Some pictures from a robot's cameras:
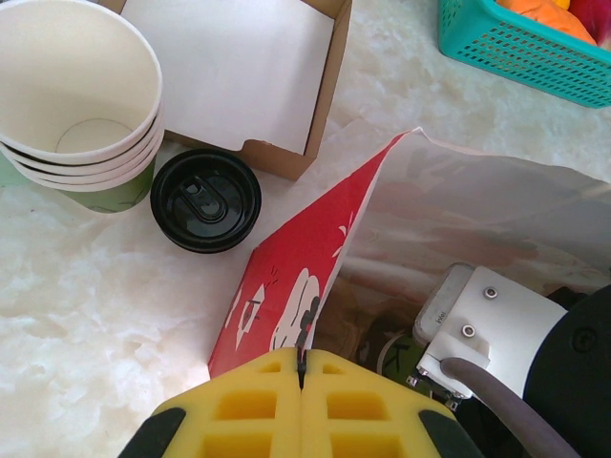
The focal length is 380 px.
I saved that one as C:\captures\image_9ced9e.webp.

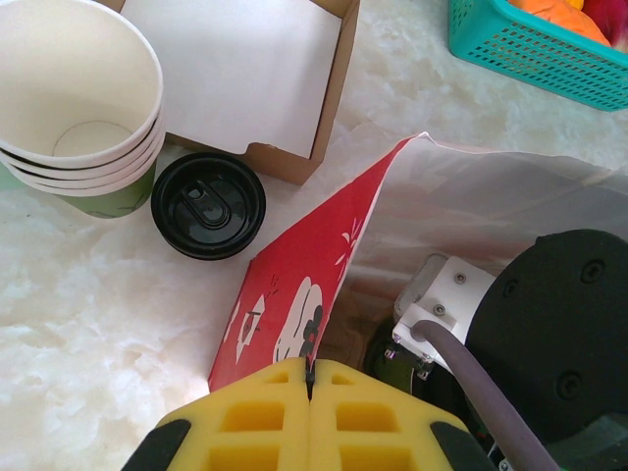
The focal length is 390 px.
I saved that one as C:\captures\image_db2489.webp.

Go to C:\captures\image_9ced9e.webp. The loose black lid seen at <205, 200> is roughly 9.0 cm across.
